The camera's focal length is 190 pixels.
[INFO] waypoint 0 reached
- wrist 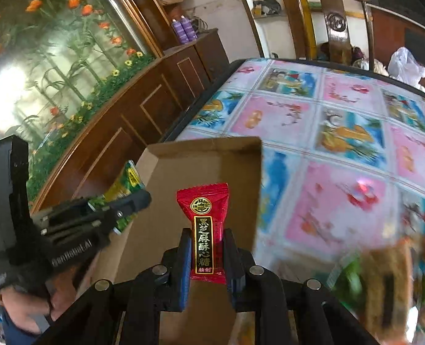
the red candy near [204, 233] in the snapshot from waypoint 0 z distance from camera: 108mm.
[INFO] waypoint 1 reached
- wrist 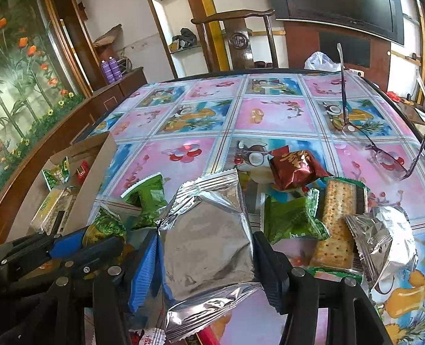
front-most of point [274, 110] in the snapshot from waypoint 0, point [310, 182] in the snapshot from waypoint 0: Point [310, 182] in the snapshot from waypoint 0.
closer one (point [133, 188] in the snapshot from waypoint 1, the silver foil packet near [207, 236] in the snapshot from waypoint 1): The silver foil packet near [207, 236] in the snapshot from waypoint 1.
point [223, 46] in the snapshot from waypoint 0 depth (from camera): 1394mm.
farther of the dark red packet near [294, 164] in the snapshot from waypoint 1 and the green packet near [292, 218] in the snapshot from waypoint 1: The dark red packet.
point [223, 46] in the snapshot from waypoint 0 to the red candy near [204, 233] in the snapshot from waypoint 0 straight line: 1724mm.
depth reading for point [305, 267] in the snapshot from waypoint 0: 169mm.
